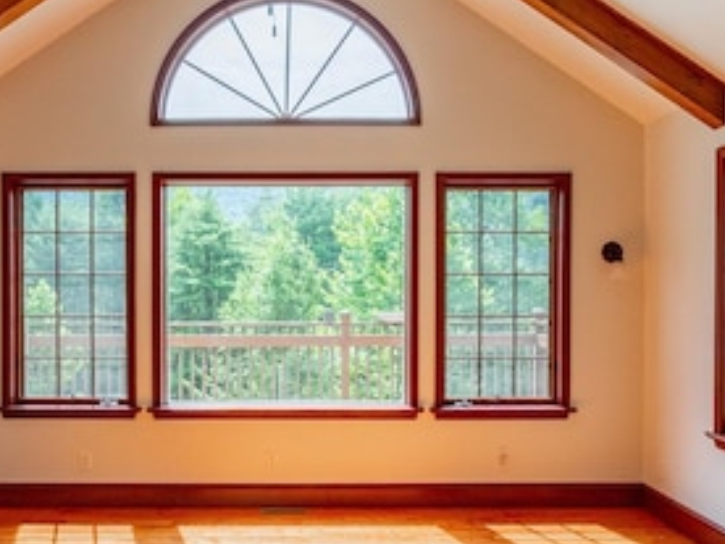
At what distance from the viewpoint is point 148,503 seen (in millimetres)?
5567

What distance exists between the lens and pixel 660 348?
563 cm

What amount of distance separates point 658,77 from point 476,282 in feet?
5.68

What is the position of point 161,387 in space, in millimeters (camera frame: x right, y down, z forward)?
(-1293, 737, 5587)

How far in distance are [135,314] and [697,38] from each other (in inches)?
142

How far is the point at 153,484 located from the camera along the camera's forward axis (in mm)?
5585

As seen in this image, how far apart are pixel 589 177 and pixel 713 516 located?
2132 mm

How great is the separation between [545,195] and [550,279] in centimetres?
55

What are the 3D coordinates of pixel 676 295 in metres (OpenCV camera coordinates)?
(1.86, 0.14, 5.43)

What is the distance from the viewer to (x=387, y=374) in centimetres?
671

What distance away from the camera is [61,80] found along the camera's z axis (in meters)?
5.47

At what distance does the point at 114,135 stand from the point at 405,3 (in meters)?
2.06

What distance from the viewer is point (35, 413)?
551cm

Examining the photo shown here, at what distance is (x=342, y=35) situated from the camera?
18.8 ft

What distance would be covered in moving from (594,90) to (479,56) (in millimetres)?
769

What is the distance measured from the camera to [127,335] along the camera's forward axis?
219 inches

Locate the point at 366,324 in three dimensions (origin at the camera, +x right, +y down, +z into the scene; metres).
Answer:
(0.02, 0.41, 6.99)

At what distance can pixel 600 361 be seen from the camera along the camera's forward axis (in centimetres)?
581
